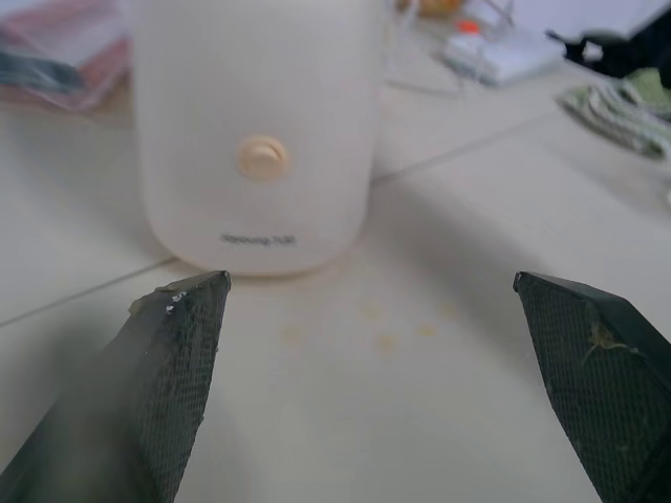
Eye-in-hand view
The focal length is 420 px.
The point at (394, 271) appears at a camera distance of 10.1 in.
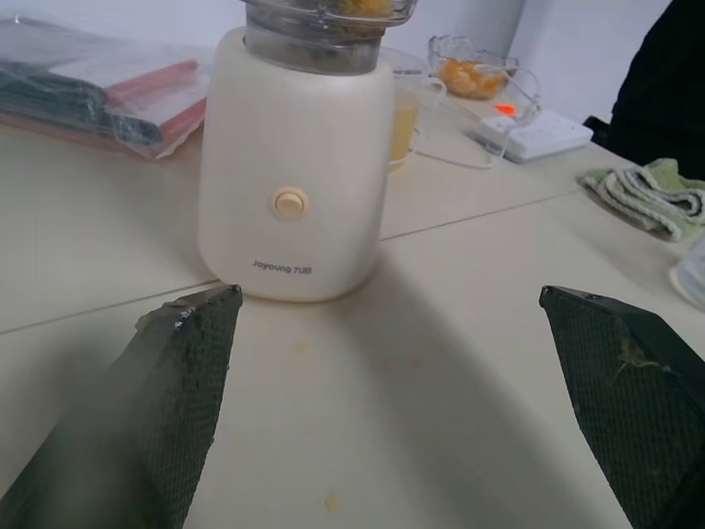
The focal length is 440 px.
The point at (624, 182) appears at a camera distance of 21.2 in.
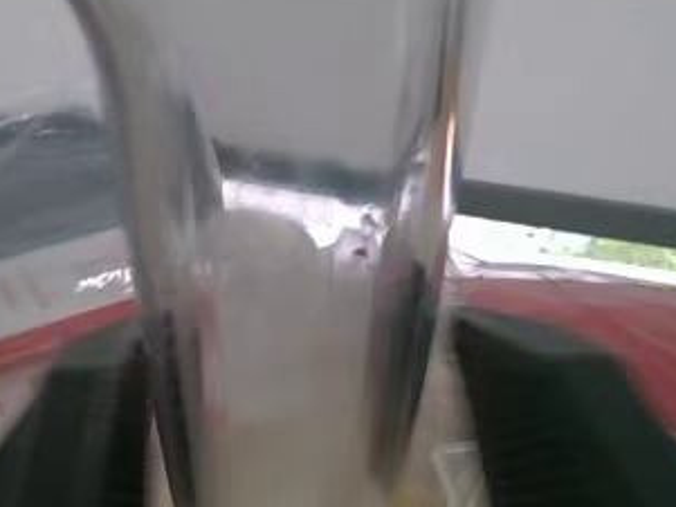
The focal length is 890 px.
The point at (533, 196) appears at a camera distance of 27.5 in.
